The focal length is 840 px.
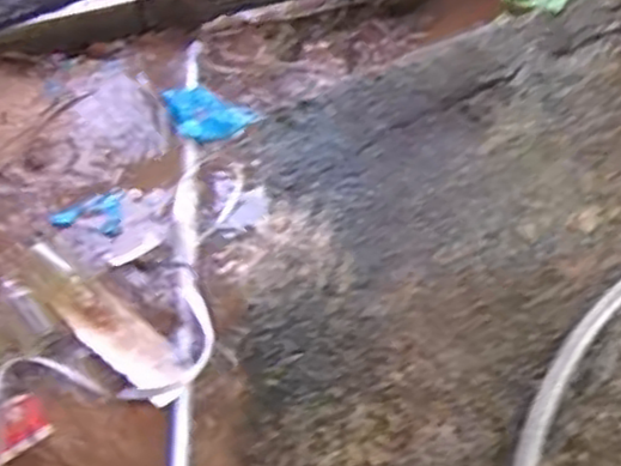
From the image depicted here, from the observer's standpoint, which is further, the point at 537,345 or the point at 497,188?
the point at 497,188

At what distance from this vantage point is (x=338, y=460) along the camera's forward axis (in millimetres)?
941

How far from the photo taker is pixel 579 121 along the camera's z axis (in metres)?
1.03

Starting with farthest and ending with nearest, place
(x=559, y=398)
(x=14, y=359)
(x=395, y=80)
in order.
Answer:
(x=395, y=80)
(x=14, y=359)
(x=559, y=398)

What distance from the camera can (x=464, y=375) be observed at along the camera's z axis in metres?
0.94

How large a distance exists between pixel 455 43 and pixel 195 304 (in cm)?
48.7

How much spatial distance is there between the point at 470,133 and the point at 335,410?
389mm

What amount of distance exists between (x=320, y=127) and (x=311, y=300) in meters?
0.25

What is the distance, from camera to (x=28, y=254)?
107.1 centimetres

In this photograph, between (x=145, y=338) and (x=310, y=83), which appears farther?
(x=310, y=83)

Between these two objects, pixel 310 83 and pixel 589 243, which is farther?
pixel 310 83

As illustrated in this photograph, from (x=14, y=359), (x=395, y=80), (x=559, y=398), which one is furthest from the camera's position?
(x=395, y=80)

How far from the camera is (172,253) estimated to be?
108.0cm

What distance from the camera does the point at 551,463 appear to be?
0.88m

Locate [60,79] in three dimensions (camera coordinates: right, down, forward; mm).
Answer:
(-348, -214, 1194)

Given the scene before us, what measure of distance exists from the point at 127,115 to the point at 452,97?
0.43 m

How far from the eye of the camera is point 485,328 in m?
0.96

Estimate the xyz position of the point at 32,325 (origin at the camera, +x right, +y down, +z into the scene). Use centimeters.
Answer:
(-33.3, 11.1, 103.2)

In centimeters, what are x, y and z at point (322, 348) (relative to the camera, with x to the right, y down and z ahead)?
(1.4, 13.6, 99.7)

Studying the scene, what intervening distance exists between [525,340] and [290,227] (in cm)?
33.1

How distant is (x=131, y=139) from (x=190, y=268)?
202mm

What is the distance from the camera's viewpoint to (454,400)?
3.071 ft

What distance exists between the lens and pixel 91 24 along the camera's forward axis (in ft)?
3.94
